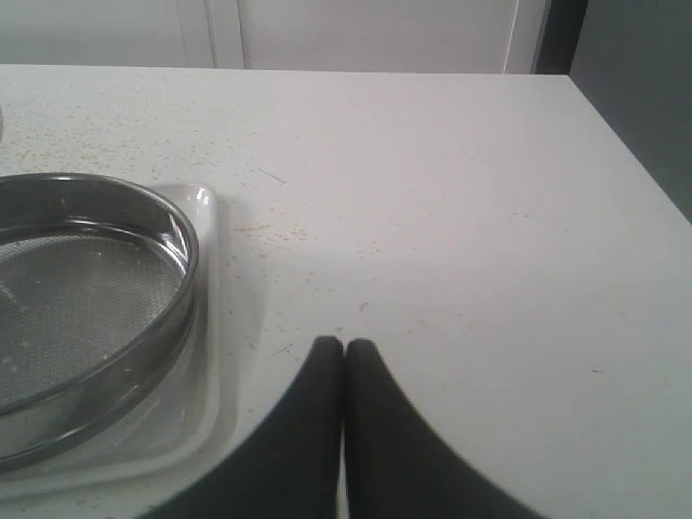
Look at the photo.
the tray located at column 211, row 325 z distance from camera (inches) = 13.4
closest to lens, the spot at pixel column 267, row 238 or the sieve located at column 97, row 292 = sieve located at column 97, row 292
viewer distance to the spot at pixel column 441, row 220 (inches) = 17.4
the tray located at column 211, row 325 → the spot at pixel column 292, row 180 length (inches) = 7.5
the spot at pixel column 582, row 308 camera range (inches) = 14.2
